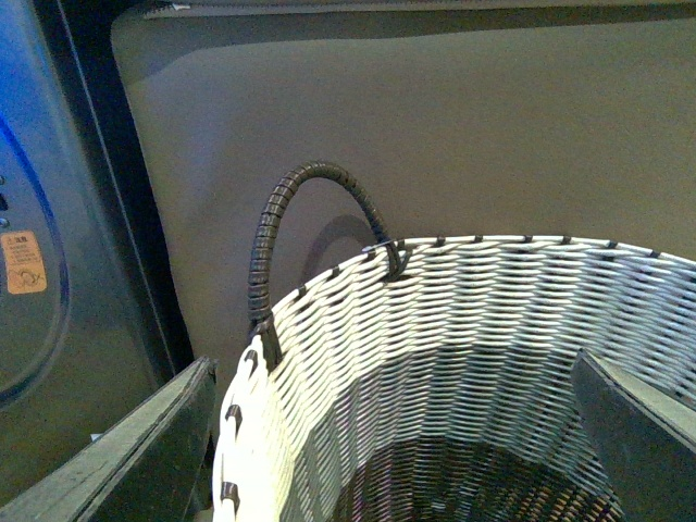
From where the camera is, is the woven basket at [325, 284] the more distant one compared to pixel [319, 223]?
no
Tell me how far into the scene pixel [374, 326] sits, measured from the camera. Use centimeters. Leave out the unit.
36.4
Tell me the distance between the woven basket at [325, 284] and pixel [374, 326]. Use centimeters. Leave out the unit.
8.0
